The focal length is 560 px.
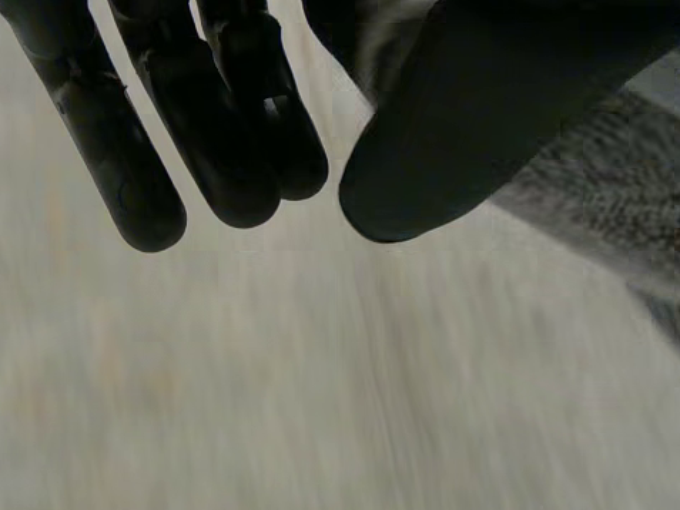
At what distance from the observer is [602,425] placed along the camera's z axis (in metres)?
0.679

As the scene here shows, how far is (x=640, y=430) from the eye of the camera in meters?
0.685

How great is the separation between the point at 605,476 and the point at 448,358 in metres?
0.221

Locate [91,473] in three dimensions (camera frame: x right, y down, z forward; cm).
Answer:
(-26.0, 22.9, 57.9)

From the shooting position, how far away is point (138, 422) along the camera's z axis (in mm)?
599

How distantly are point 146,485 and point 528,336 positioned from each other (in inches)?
18.39

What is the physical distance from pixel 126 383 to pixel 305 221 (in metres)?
0.277

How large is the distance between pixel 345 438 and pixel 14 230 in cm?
44.9

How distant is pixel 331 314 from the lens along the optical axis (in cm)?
66.3

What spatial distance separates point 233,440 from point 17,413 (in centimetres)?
23.0

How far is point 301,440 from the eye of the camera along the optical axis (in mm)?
622

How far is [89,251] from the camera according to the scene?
25.05 inches

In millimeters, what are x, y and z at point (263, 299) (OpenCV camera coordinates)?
(-90, 52, 654)

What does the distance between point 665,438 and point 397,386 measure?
12.89 inches

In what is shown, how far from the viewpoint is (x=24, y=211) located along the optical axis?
2.086 feet

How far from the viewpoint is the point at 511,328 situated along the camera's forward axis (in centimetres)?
69.3

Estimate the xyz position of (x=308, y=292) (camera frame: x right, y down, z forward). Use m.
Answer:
(-0.038, 0.044, 0.665)

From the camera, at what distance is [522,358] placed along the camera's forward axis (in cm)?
68.6
